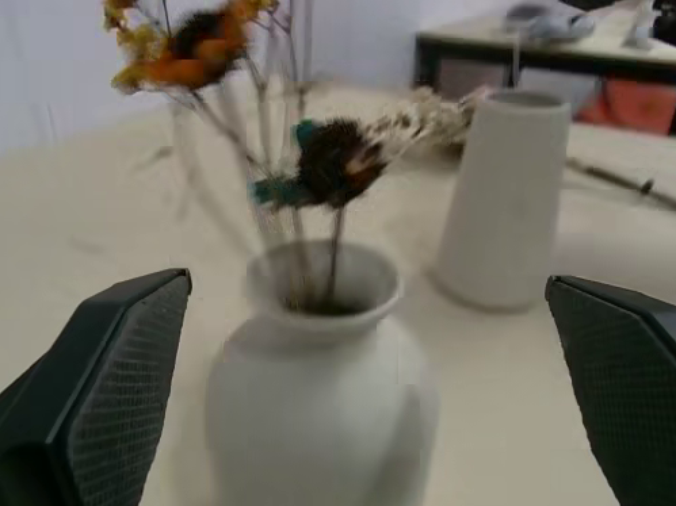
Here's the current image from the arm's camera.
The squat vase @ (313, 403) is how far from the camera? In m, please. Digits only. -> 0.146
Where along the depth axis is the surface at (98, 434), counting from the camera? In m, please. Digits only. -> 0.064
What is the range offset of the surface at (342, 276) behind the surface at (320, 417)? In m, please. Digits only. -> 0.024
